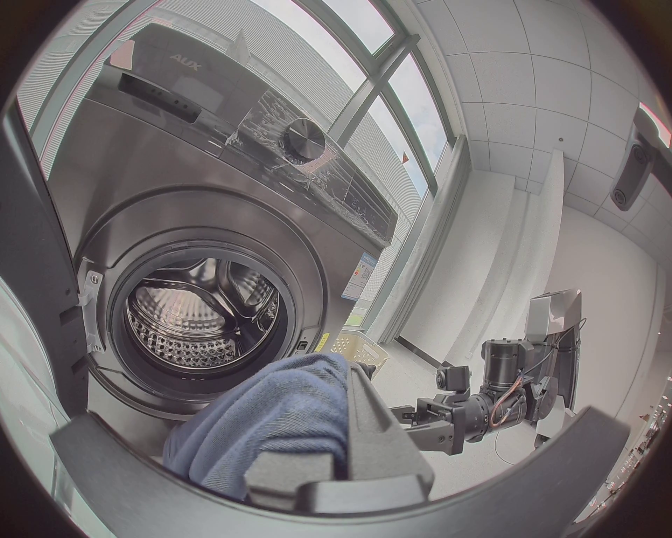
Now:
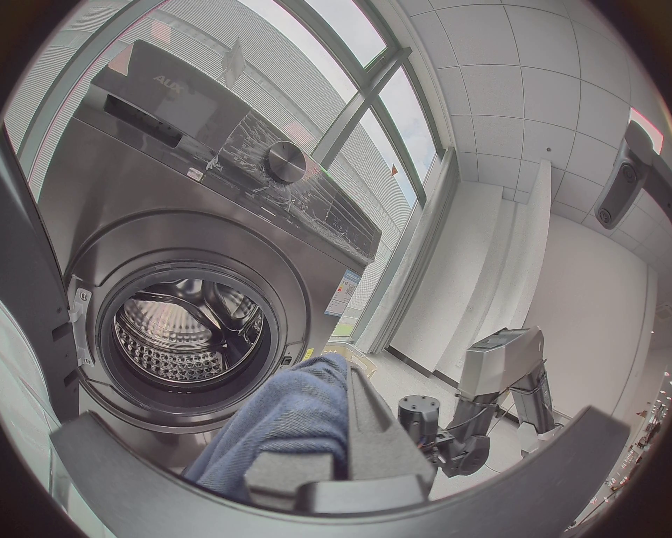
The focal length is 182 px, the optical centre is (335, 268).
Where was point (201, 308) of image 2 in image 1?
[214, 295]
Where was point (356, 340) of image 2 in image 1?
[367, 330]
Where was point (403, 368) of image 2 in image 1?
[413, 358]
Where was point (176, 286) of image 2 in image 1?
[189, 273]
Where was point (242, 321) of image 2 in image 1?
[255, 307]
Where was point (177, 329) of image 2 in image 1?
[190, 316]
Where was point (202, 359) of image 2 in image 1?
[215, 347]
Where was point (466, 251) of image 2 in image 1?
[477, 242]
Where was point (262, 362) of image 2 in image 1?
[278, 346]
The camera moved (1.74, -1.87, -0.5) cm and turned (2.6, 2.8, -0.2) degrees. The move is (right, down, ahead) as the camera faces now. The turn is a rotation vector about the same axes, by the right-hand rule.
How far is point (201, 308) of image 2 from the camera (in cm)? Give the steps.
In image 1: (214, 295)
Lens distortion: too large to triangulate
Depth by eye ≈ 46.8 cm
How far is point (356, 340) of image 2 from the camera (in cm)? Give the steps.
In image 1: (367, 330)
Lens distortion: small
With the camera's turn undone = (367, 330) rotated by (-2.6, -2.8, 0.2) degrees = (358, 339)
Parallax in x = 358 − 356 = 2 px, too small to triangulate
Depth by eye ≈ 205.9 cm
